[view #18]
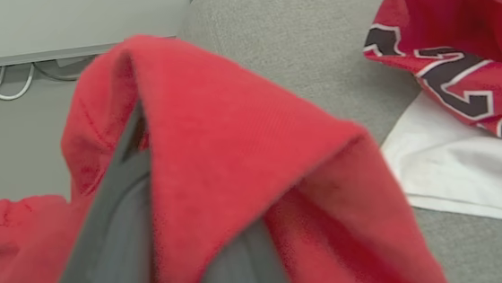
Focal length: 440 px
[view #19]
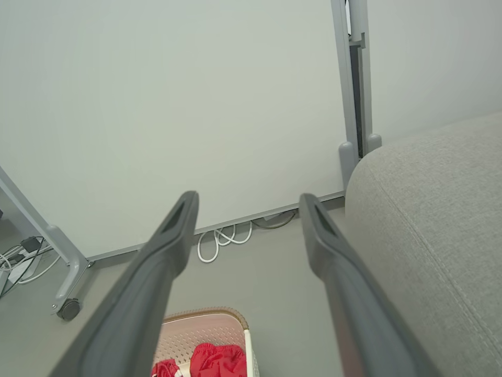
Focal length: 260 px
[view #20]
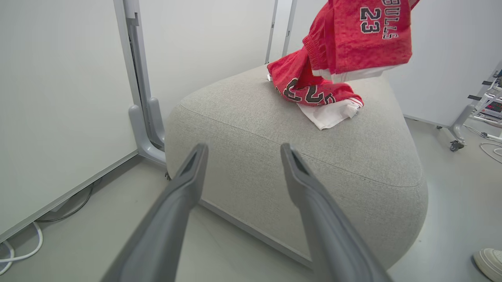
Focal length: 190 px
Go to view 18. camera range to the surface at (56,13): 697 mm
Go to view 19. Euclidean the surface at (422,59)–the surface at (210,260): 796 mm
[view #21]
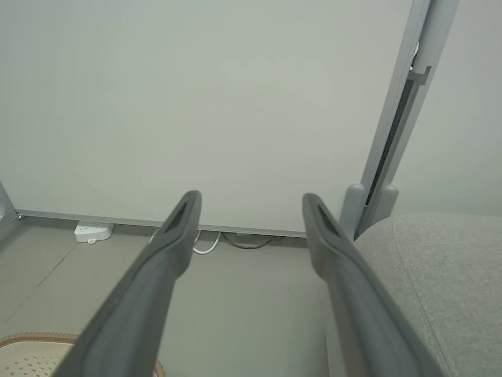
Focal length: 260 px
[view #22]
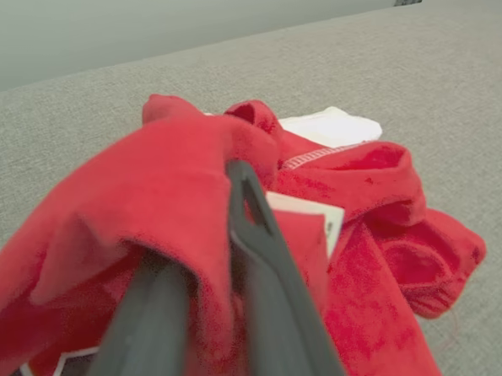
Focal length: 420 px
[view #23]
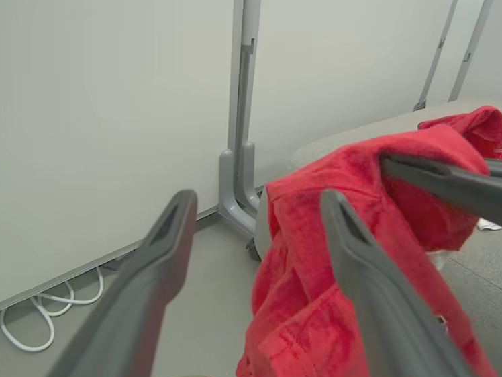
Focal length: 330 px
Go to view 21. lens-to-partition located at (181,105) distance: 520 mm
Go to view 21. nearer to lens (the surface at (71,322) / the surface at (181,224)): the surface at (181,224)
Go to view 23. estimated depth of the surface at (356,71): 1030 mm
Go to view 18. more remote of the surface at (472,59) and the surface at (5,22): the surface at (5,22)
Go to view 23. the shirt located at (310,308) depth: 156 mm
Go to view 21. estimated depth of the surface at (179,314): 562 mm
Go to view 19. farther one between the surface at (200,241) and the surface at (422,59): the surface at (200,241)
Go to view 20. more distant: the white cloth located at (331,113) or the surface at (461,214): the surface at (461,214)
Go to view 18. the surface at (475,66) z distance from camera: 271 mm
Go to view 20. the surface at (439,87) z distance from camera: 1116 mm
